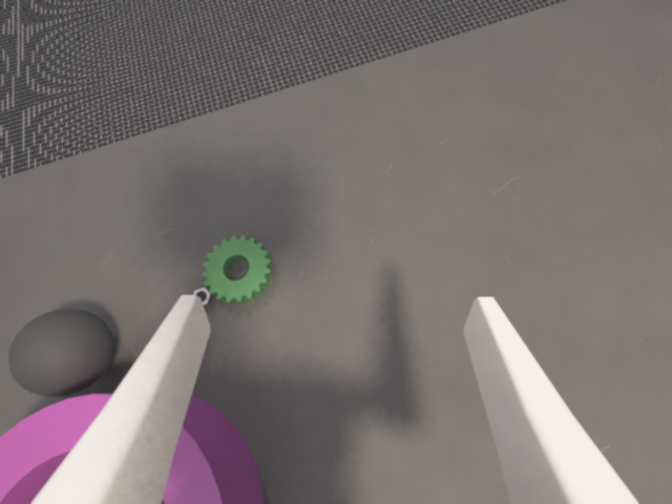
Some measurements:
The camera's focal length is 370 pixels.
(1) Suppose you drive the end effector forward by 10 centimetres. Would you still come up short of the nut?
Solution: Nope.
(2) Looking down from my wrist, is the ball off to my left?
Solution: Yep.
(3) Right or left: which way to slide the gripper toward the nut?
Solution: left
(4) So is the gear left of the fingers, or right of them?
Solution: left
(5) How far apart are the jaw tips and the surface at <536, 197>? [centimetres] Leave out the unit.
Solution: 16.4
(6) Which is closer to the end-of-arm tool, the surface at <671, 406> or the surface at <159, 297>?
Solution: surface at <159, 297>
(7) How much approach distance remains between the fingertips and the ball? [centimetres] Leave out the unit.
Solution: 2.4
